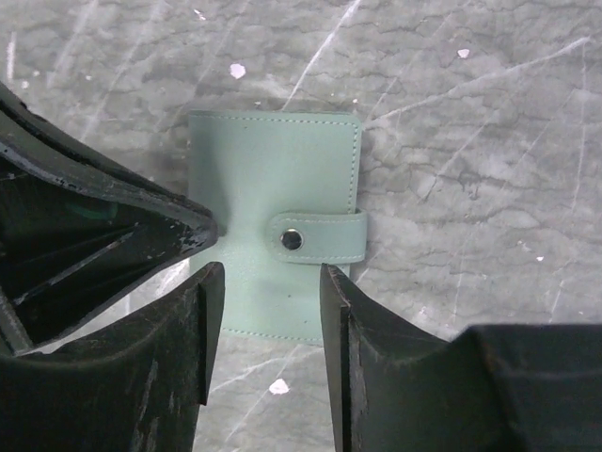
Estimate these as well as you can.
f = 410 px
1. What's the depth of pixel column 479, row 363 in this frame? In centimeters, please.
Around 3.3 cm.
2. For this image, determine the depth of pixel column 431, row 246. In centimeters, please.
About 19.0 cm.
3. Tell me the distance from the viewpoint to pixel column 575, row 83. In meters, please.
Approximately 0.169 m.
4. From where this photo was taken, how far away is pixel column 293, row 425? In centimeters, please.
21.9 cm from the camera.
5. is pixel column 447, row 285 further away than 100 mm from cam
yes
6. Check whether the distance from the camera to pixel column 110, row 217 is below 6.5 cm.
no
